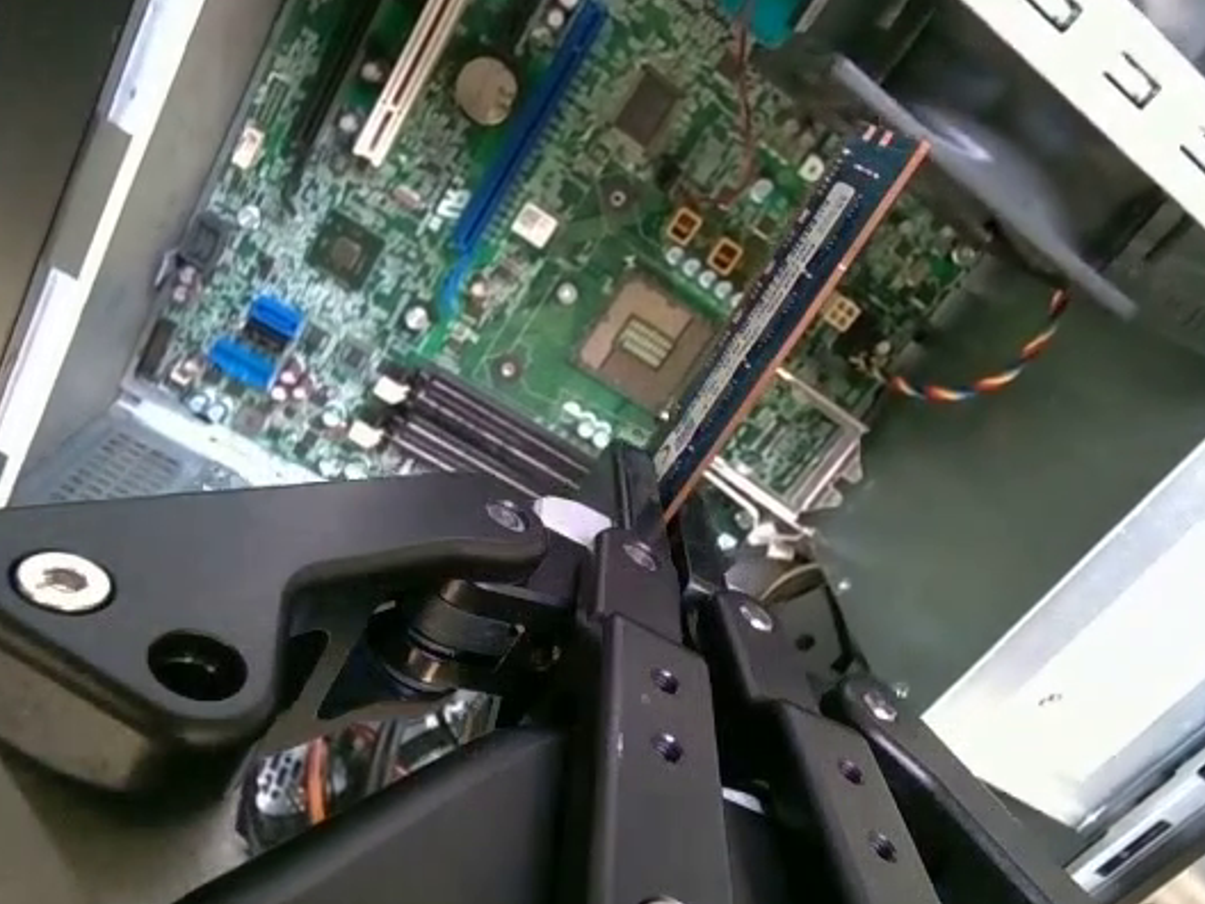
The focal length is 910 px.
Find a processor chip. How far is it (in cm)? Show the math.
Pixel: (647, 341)
Endpoints: (616, 392), (677, 300)
Span in pixels = √((677 - 616)² + (392 - 300)²) = 110 px
Physical span ≈ 4.2 cm
Distance from the camera = focal length × physical span / span in pixels = 910 × 4.2 / 110 = 34.7 cm
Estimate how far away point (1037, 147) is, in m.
0.185
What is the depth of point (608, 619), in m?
0.099
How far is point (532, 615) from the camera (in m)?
0.107
